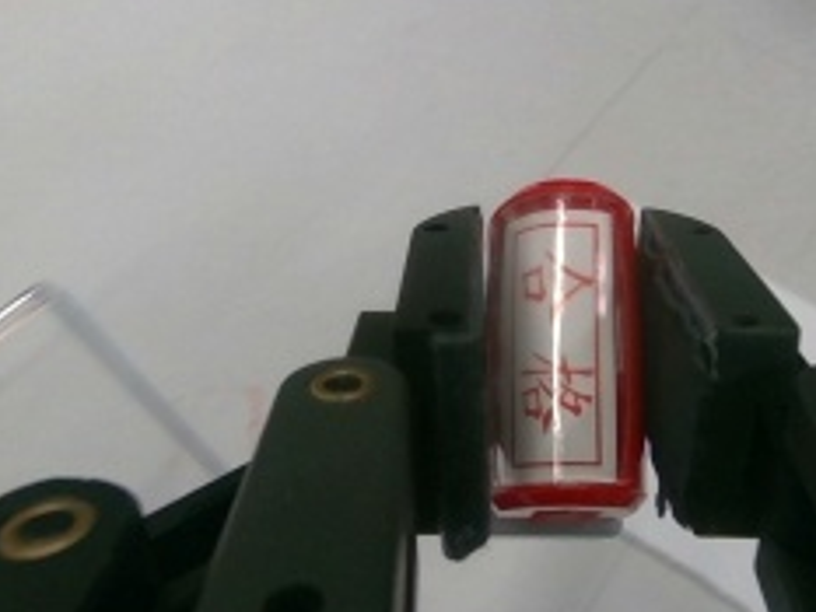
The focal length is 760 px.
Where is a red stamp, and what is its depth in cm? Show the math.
Position in the image: (565, 351)
Edges: (559, 179), (568, 511)
Size in the image = √((568 - 559)² + (511 - 179)²) = 332 px
Physical size ≈ 4.7 cm
Distance from the camera = focal length · physical size / size in the image = 760 · 4.7 / 332 = 10.8 cm
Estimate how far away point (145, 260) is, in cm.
24.8
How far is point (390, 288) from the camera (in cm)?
24.8
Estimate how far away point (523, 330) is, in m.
0.10
